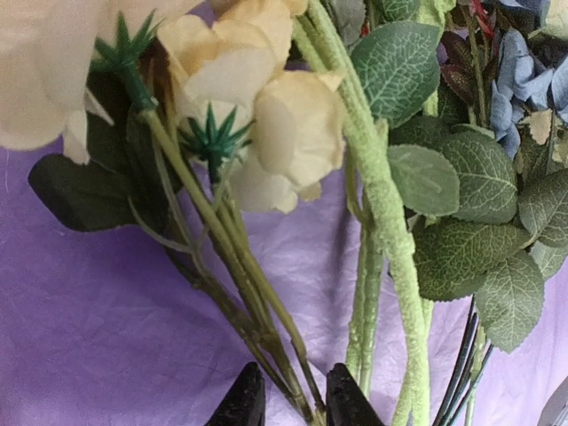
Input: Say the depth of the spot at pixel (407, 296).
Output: Around 3.4 in
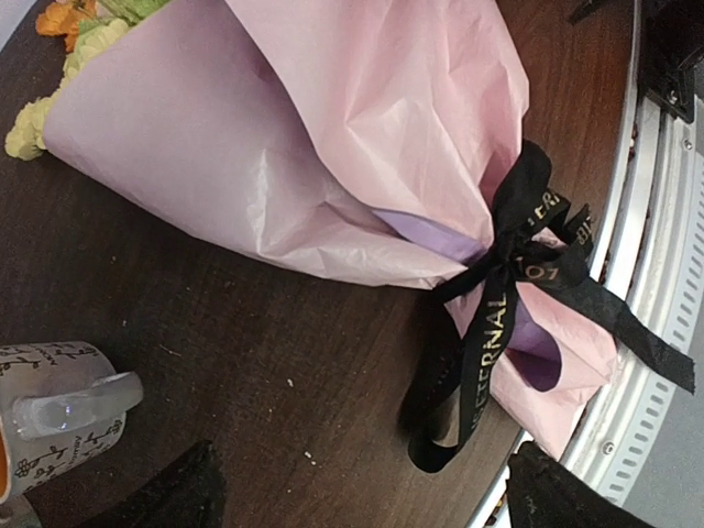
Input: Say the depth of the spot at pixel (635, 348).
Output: Around 8.2 in
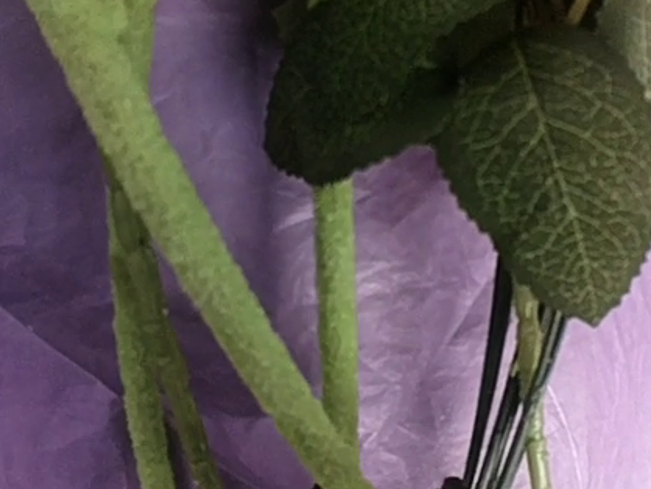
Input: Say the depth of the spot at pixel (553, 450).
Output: Around 5.2 in
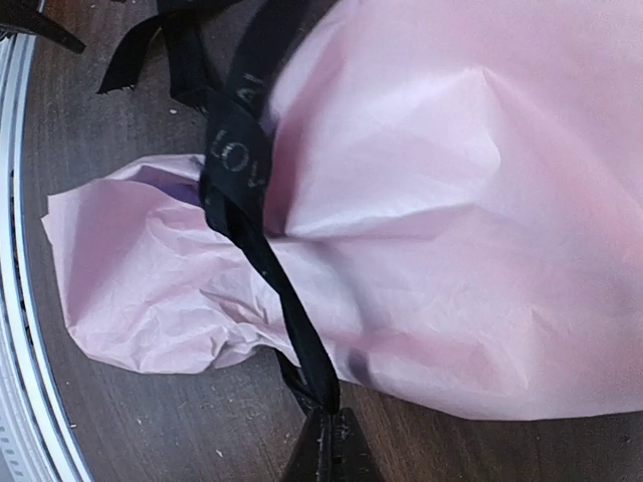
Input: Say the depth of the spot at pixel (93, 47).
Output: Around 8.2 in
